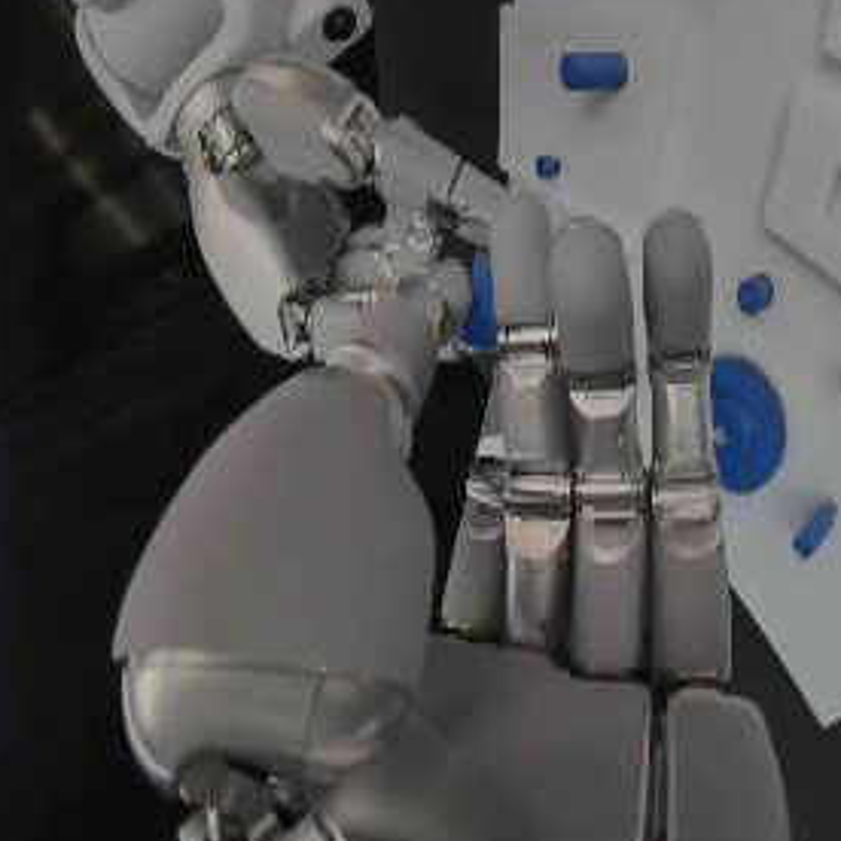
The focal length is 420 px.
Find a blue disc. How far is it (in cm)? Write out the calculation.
Pixel: (745, 418)
Opposite edges: (749, 358), (749, 495)
Size in pixels = 495 − 358 = 137 px
Real size ≈ 6.1 cm
Depth = focal length × real size ÷ size in pixels = 420 × 6.1 ÷ 137 = 18.7 cm
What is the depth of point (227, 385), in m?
1.007
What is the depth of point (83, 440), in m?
0.910
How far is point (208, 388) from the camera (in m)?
1.002
